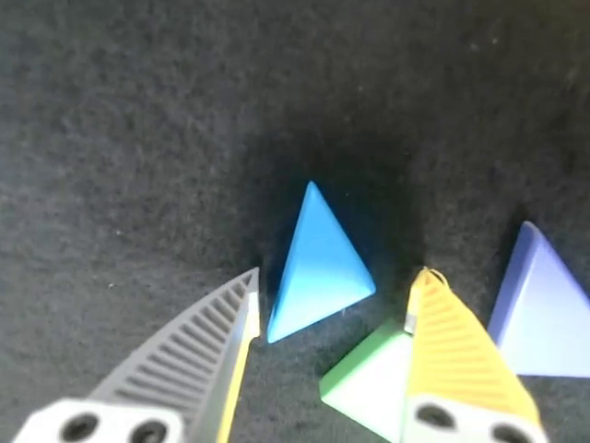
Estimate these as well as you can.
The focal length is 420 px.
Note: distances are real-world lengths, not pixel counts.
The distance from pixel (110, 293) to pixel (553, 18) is 12cm.
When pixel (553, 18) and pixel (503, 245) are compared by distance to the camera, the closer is pixel (553, 18).
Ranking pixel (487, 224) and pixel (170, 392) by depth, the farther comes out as pixel (487, 224).
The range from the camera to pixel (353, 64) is 9cm.
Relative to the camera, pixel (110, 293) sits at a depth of 11cm.
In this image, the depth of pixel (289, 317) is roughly 11cm.
